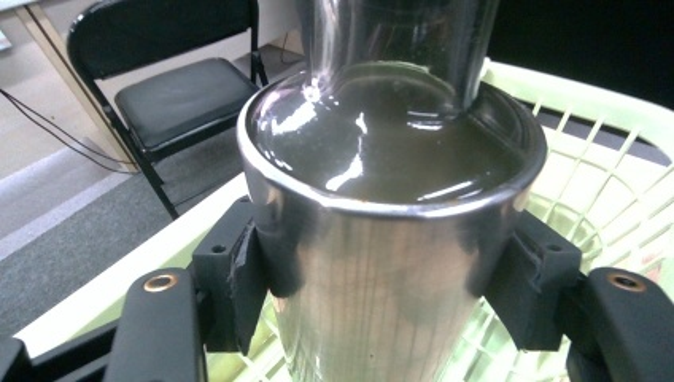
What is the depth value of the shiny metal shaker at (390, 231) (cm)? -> Roughly 5.3 centimetres from the viewpoint.
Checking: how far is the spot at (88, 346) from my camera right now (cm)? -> 6.3 centimetres from the camera.
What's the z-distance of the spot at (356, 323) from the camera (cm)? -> Roughly 6.9 centimetres.
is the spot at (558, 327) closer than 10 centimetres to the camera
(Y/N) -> Y.
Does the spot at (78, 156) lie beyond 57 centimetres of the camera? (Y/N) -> Y.
